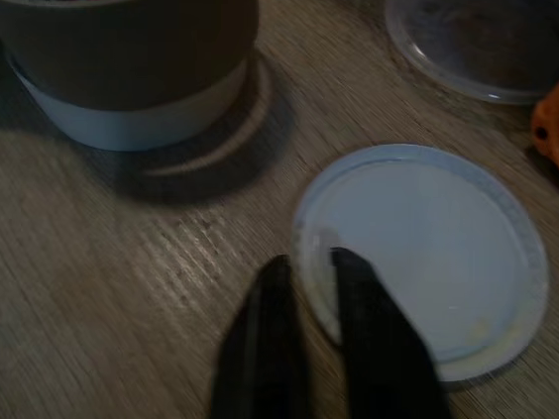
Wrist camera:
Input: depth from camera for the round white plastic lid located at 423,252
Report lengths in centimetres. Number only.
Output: 12.0
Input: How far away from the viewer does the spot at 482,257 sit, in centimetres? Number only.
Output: 11.9
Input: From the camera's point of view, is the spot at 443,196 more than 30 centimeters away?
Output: No
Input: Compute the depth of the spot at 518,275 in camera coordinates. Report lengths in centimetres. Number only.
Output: 11.6
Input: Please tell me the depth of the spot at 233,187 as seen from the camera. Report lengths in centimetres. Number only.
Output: 13.1
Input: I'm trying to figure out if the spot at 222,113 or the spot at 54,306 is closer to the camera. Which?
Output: spot at 54,306
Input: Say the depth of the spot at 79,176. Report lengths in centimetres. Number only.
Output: 12.9
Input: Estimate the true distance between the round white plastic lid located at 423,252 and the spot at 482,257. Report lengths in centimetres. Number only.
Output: 1.7
